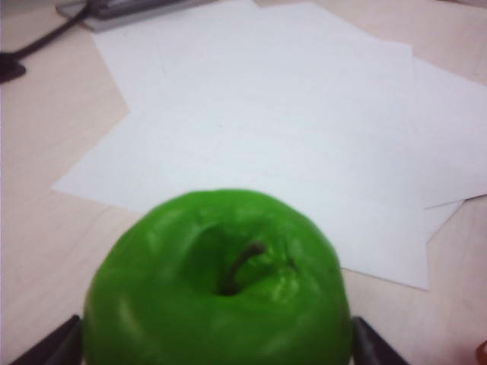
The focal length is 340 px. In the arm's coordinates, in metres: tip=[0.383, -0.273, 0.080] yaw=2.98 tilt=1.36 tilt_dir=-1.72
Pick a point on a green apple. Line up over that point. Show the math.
Green apple: pixel (218, 285)
Spot straight below the gripper: (216, 321)
Offset right in the picture ≈ 0.000 m
Offset up in the picture ≈ 0.007 m
Picture right, in the arm's axes = (cos(yaw), sin(yaw)) = (cos(2.98), sin(2.98)) = (-0.987, 0.161)
Picture up, in the arm's axes = (-sin(yaw), cos(yaw)) = (-0.161, -0.987)
Move = offset right × picture right + offset up × picture up = 0.000 × (-0.987, 0.161) + 0.007 × (-0.161, -0.987) = (-0.001, -0.007) m
New position = tip + move = (0.383, -0.273) + (-0.001, -0.007) = (0.382, -0.280) m
Length of the move = √((-0.001)² + (-0.007)²) = 0.007 m
Lined up already (within 0.02 m)? 0.007 < 0.02, so yes
